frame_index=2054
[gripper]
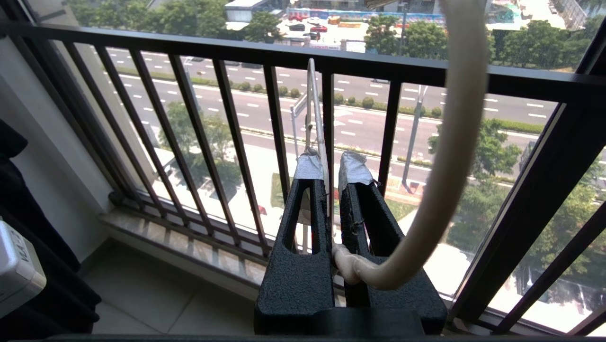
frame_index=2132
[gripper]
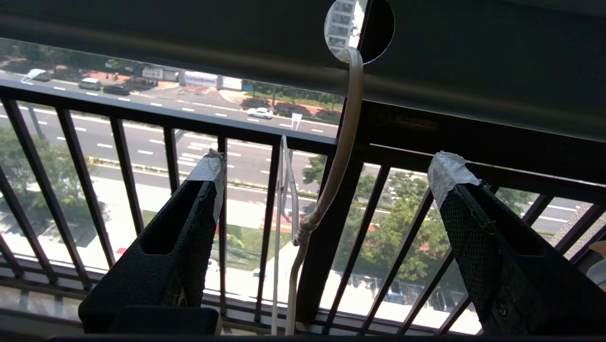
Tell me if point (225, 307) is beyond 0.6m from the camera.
yep

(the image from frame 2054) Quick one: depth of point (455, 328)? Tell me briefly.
About 0.937m.

